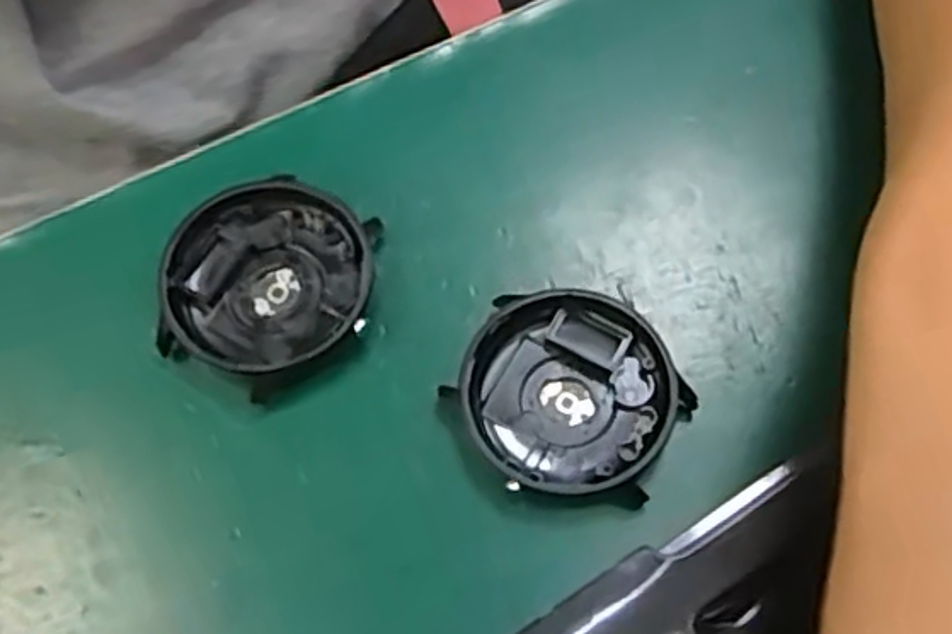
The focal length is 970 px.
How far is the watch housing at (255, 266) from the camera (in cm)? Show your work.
Opposite edges: (159, 278), (374, 278)
True size ≈ 4.7 cm
Size in the image = 374 − 159 = 215 px
Depth = focal length × true size / size in the image = 970 × 4.7 / 215 = 21.2 cm
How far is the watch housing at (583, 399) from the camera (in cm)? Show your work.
Opposite edges: (441, 397), (697, 397)
True size ≈ 5.5 cm
Size in the image = 697 − 441 = 256 px
Depth = focal length × true size / size in the image = 970 × 5.5 / 256 = 20.8 cm
